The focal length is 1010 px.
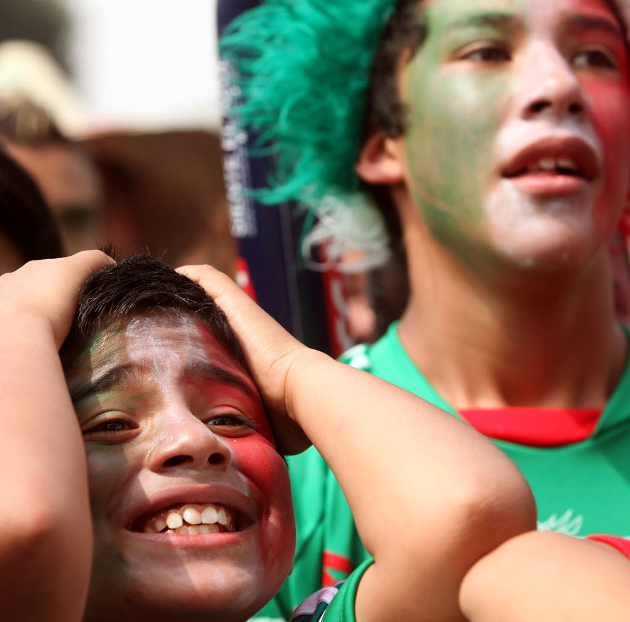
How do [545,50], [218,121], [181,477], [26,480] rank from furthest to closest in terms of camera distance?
1. [218,121]
2. [545,50]
3. [181,477]
4. [26,480]

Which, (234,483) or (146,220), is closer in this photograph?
(234,483)

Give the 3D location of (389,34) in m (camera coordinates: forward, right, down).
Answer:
(2.09, 0.16, -0.58)

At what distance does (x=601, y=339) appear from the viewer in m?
2.02

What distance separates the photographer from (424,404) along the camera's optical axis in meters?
1.20

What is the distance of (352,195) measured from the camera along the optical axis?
2268mm

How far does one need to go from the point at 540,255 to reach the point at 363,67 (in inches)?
23.9

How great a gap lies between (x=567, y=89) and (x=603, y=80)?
166mm

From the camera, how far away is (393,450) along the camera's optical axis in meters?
1.12

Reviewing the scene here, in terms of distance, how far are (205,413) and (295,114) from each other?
115 cm

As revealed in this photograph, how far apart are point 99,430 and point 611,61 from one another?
1.30 m

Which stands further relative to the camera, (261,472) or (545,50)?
(545,50)

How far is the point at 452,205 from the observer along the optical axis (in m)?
1.91

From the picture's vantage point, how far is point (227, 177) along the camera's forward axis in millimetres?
2475

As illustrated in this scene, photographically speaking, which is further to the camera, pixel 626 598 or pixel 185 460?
pixel 185 460

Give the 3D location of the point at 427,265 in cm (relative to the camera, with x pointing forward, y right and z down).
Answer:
(209, 23, -10)

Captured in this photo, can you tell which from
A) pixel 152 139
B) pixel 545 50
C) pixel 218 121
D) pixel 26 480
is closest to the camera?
pixel 26 480

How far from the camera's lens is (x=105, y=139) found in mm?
4016

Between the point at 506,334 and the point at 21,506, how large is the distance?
1.27 metres

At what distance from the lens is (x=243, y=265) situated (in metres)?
2.42

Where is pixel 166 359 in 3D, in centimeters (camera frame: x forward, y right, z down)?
(122, -18, 6)

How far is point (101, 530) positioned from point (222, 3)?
161 centimetres

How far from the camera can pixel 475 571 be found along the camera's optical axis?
104cm
